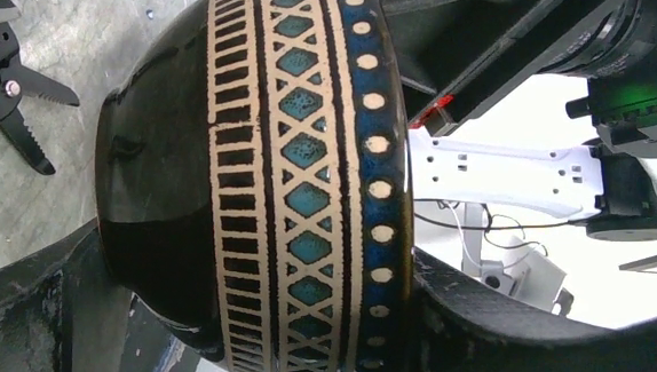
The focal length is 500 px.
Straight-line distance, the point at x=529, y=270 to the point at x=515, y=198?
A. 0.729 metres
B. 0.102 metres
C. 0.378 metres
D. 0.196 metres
C

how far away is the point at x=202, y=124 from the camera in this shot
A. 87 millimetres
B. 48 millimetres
A

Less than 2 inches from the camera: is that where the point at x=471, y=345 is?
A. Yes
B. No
B

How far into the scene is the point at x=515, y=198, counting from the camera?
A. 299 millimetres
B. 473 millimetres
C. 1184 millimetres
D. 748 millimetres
B

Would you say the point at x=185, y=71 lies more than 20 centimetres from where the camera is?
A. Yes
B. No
B

